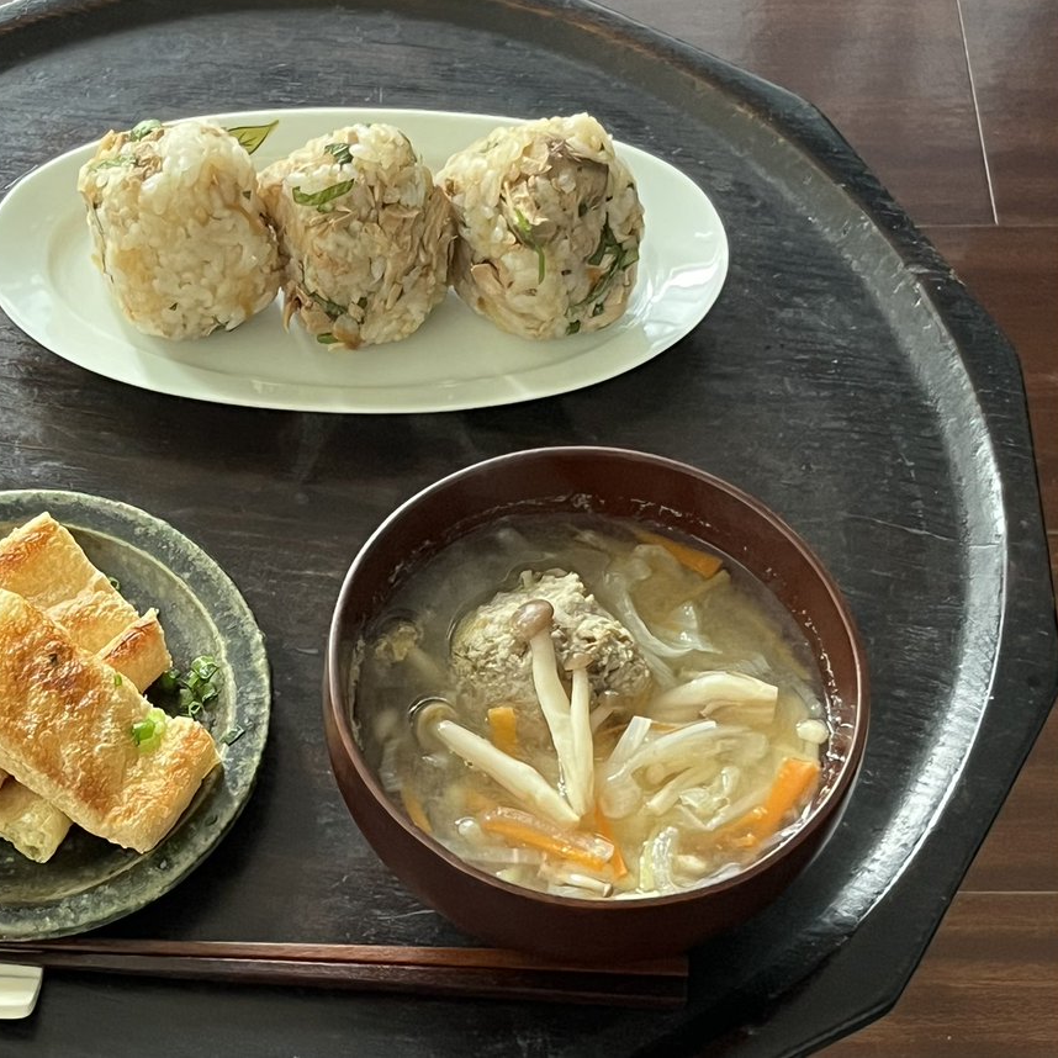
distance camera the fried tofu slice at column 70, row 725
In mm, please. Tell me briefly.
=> Depth: 629 mm.
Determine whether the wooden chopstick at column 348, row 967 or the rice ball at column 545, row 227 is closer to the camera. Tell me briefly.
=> Going with the wooden chopstick.
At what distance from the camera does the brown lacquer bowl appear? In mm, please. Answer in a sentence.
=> I'd estimate 638 mm.
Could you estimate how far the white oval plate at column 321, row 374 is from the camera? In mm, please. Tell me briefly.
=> Depth: 758 mm.
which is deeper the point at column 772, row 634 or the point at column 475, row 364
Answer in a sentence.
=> I think the point at column 475, row 364.
